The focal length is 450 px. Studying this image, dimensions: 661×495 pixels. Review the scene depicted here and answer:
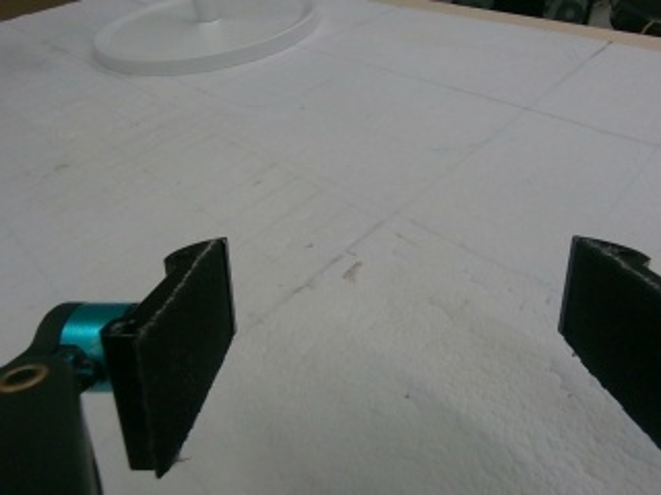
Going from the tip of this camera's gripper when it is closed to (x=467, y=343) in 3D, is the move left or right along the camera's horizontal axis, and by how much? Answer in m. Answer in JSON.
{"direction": "right", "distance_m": 0.032}

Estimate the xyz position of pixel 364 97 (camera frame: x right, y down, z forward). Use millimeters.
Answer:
(23, -99, 294)

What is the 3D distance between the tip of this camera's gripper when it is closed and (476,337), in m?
0.06

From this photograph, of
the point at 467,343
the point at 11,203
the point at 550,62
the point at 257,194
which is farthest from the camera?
the point at 550,62

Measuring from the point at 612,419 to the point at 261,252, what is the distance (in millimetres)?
140

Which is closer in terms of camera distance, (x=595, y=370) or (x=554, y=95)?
(x=595, y=370)

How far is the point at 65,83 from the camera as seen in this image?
37.9 centimetres

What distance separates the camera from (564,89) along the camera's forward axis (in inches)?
10.73

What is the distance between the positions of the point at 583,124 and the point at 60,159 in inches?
12.07

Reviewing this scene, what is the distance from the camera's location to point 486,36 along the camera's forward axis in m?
0.35

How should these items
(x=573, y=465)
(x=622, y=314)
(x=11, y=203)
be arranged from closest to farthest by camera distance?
(x=622, y=314)
(x=573, y=465)
(x=11, y=203)

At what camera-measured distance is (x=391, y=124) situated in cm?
26.4

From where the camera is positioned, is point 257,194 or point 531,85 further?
point 531,85

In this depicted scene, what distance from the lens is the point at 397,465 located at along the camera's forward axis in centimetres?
12.3

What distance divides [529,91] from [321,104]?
0.13 meters

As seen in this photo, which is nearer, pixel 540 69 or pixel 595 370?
pixel 595 370

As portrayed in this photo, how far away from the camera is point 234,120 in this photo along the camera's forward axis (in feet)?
0.96

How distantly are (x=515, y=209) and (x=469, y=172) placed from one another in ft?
0.11

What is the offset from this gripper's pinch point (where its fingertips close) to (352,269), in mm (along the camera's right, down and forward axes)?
(-5, 2, 69)

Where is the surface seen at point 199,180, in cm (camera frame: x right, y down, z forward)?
(-7.0, -3.6, 24.4)

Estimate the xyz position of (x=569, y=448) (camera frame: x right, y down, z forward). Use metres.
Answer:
(0.066, 0.056, 0.120)

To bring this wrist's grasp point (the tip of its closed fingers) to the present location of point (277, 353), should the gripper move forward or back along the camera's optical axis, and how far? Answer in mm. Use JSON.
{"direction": "forward", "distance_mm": 44}

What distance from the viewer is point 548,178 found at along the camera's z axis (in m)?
0.21

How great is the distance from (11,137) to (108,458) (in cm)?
27.8

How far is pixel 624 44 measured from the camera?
315mm

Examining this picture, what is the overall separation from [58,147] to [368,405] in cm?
26.5

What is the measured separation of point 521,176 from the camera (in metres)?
0.21
